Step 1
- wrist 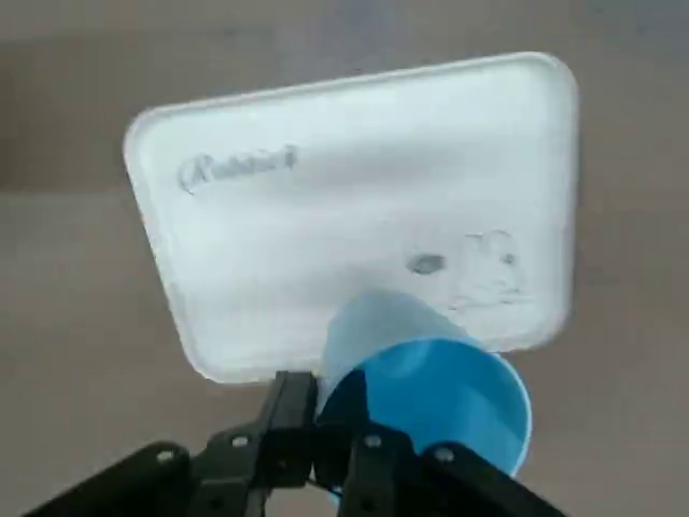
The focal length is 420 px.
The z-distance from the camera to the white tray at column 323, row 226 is 316 millimetres.
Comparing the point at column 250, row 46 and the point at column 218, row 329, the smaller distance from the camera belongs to the point at column 250, row 46.
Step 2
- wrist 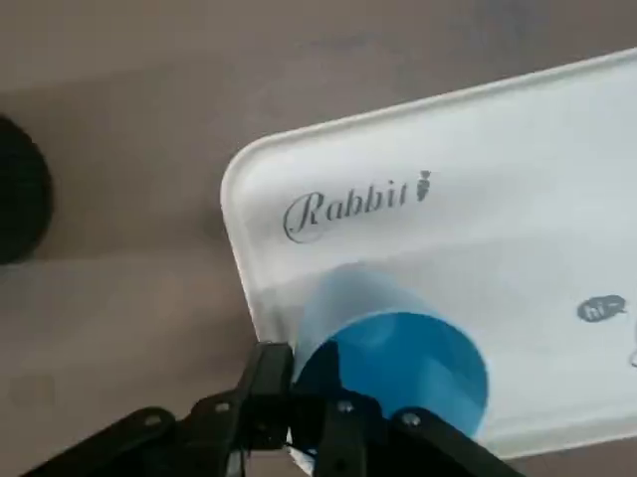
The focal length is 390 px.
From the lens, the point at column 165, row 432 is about 92 millimetres away.
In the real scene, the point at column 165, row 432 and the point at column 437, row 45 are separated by 213 millimetres, point to point.
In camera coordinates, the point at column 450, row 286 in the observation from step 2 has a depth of 228 millimetres.
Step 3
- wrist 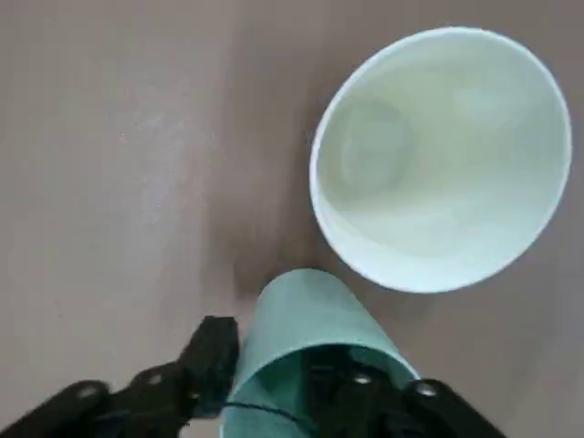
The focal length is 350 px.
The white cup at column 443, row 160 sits 156 millimetres from the camera.
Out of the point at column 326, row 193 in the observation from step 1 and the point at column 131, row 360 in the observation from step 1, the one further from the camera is the point at column 131, row 360 in the observation from step 1.
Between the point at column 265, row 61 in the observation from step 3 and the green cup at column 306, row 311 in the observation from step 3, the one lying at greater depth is the point at column 265, row 61 in the observation from step 3.
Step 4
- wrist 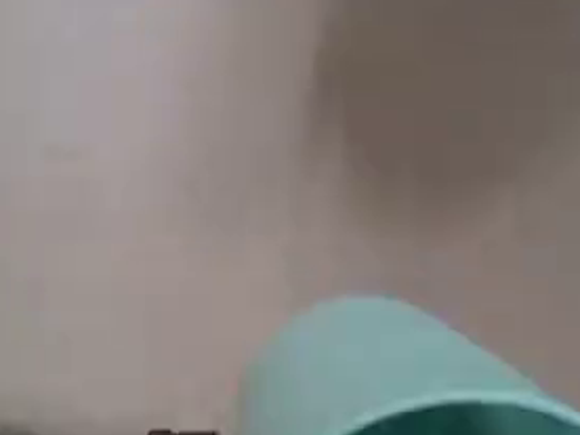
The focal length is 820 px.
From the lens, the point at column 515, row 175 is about 288 millimetres away.
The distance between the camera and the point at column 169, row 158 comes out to 282 millimetres.
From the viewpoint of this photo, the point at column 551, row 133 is 281 millimetres away.
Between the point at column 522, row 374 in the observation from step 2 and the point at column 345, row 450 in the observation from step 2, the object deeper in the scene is the point at column 522, row 374 in the observation from step 2.
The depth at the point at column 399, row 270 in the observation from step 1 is 329 millimetres.
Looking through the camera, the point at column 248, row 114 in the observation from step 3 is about 172 millimetres away.
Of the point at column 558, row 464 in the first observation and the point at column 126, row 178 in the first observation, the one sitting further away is the point at column 558, row 464 in the first observation.
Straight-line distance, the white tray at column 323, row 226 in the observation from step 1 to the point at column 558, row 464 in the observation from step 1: 326 millimetres.
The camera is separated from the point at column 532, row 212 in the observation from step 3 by 112 millimetres.
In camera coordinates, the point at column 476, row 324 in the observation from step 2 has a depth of 232 millimetres.
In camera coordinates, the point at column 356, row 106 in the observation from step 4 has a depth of 275 millimetres.
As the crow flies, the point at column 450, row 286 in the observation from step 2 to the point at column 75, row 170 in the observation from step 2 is 229 millimetres.
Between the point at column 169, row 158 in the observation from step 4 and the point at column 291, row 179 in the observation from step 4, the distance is 43 millimetres.
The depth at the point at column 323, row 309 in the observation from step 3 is 139 millimetres.
